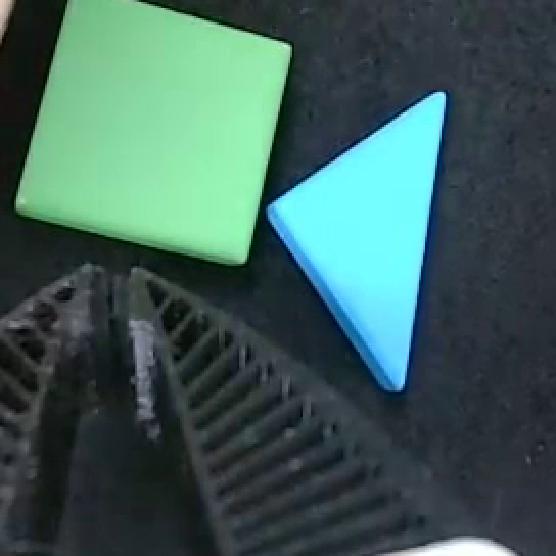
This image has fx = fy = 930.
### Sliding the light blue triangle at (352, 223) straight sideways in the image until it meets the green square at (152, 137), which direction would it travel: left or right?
left

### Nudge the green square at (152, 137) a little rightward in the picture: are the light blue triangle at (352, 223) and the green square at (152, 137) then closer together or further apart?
closer together

